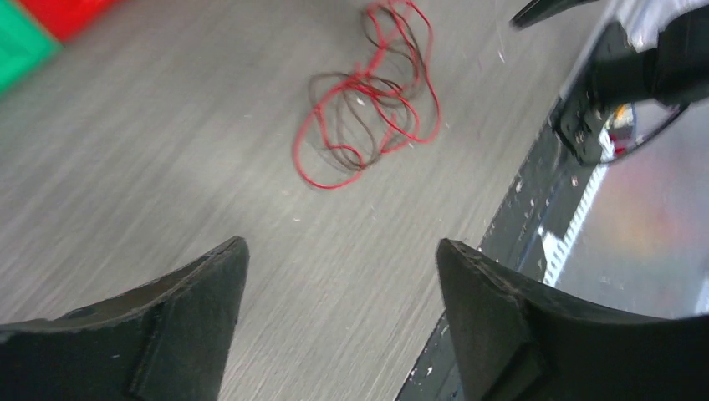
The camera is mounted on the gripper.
> fingertips to the red bin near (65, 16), forward component along the gripper's axis only (meters)? A rough figure will do.
About 0.12 m.
> Relative to the gripper, how far over to the left or right is the red bin (meters)? A rough figure will do.
0.15 m to the left or so.
